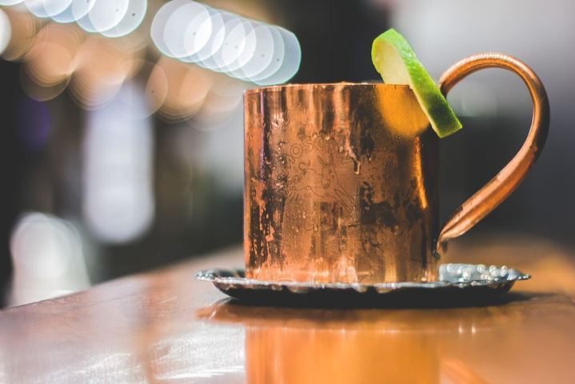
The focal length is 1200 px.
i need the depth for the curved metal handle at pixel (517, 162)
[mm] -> 526 mm, roughly.
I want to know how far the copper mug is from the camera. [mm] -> About 521 mm.
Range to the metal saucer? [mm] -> Approximately 494 mm.
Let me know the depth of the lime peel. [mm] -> About 524 mm from the camera.
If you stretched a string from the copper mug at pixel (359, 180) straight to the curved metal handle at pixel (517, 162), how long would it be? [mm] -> Roughly 70 mm in a straight line.
